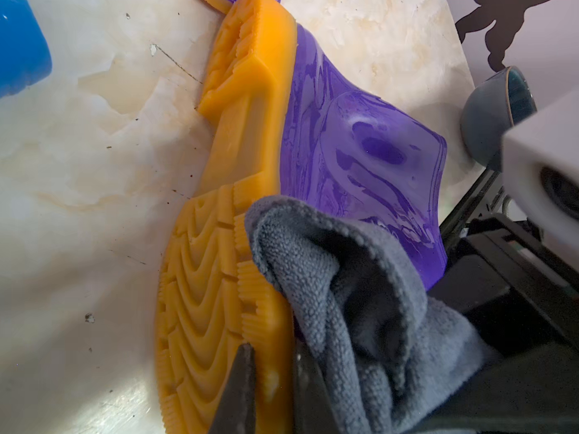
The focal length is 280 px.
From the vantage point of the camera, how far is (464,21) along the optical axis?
53.3cm

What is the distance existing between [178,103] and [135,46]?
3.7cm

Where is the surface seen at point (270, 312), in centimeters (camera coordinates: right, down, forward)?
(-0.6, 2.8, 8.9)

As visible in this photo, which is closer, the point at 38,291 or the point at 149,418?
the point at 38,291

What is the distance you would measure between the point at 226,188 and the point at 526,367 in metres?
0.12

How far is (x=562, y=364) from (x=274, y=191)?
109 mm

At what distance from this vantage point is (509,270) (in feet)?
0.42

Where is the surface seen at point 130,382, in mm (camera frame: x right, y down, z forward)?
(-79, 77, 135)

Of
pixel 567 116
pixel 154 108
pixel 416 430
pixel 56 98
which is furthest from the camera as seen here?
pixel 154 108

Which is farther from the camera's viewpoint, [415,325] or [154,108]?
[154,108]

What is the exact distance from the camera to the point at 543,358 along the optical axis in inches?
4.05

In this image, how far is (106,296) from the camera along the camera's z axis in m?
0.13

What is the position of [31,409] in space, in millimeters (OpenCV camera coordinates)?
(-108, 76, 112)

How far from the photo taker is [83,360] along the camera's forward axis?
4.89 inches

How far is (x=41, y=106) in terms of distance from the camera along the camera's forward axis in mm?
122

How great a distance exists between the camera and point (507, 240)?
0.474 ft

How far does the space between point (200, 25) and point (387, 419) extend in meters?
0.22

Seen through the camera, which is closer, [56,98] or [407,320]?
[407,320]

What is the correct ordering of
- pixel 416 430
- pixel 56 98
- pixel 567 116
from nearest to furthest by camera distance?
pixel 567 116
pixel 416 430
pixel 56 98

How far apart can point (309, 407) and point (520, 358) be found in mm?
82

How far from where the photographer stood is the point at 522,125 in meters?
0.08

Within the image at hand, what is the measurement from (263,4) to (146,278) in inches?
5.93

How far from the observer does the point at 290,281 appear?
0.277 ft
